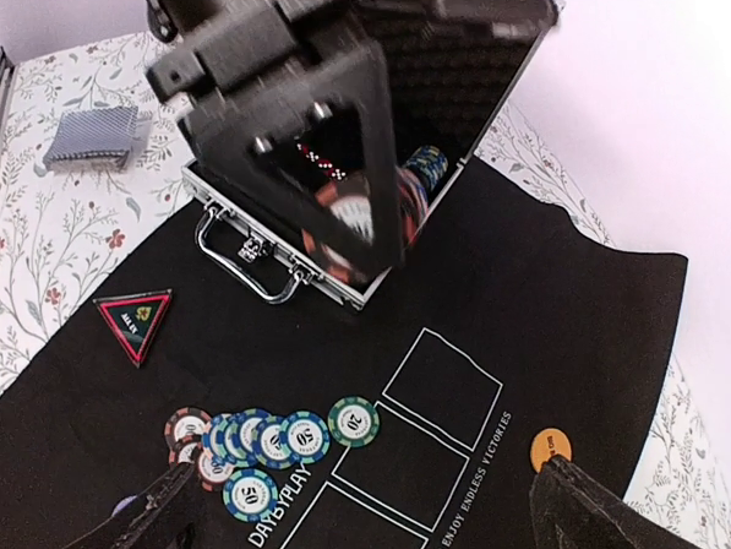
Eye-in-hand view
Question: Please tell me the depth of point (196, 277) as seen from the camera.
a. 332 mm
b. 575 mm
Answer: a

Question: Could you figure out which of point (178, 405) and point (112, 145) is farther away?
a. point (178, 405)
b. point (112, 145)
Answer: b

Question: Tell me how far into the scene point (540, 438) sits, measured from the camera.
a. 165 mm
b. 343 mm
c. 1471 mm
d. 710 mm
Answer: b

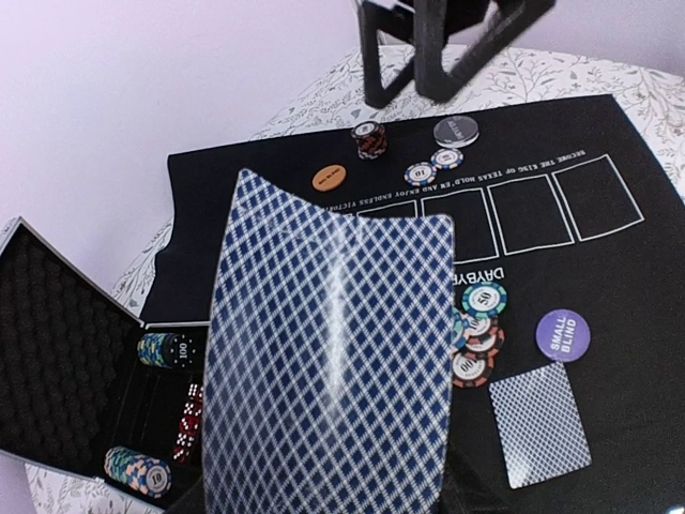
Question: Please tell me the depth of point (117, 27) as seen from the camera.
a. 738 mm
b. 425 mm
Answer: b

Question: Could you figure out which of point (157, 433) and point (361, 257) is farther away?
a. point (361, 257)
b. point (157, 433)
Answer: b

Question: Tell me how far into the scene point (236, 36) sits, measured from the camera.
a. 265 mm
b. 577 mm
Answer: b

